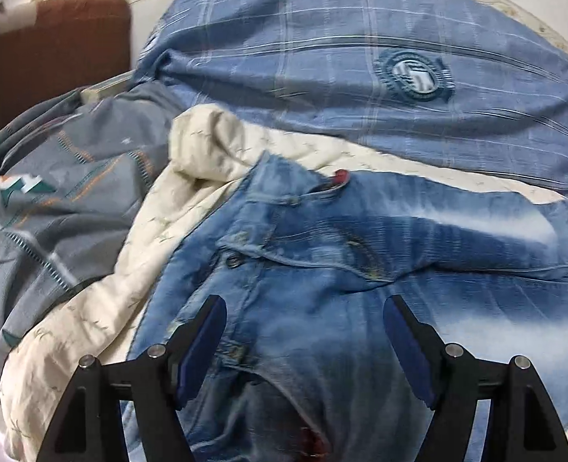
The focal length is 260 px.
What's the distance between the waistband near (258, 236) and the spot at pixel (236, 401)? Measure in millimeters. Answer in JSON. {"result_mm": 135}
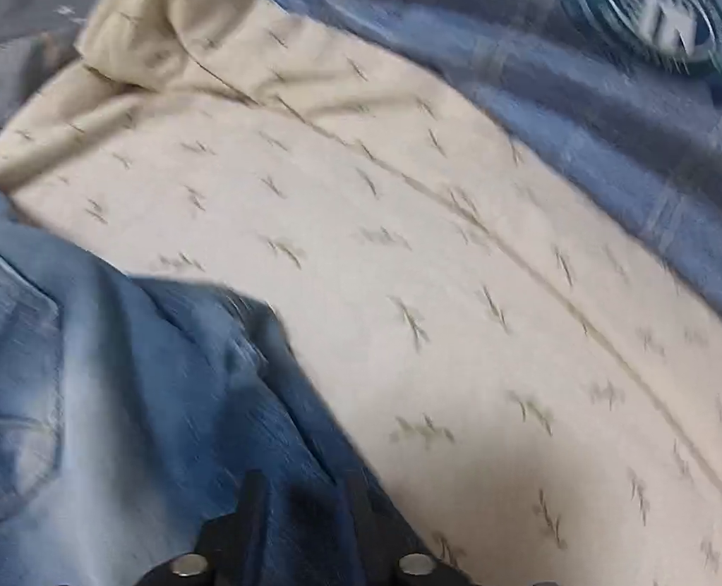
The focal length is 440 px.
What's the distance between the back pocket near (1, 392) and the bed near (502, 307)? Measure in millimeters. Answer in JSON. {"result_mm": 230}
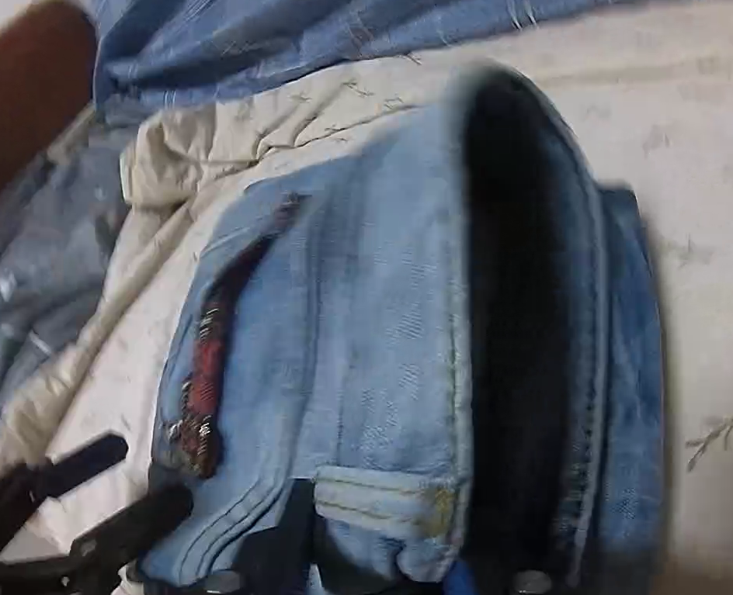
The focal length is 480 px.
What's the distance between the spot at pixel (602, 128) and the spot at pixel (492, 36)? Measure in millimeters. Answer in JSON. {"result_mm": 192}
